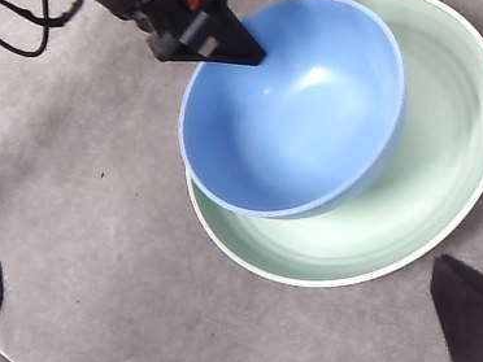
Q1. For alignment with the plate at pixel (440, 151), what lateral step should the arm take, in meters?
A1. right: 0.128

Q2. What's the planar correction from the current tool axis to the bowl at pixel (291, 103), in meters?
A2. right: 0.050, then down: 0.050

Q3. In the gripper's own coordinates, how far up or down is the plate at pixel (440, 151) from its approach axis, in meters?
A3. down: 0.059

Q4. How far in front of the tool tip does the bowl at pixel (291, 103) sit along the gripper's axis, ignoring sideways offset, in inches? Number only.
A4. 10.5

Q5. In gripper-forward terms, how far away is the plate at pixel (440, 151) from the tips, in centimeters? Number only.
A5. 20.7

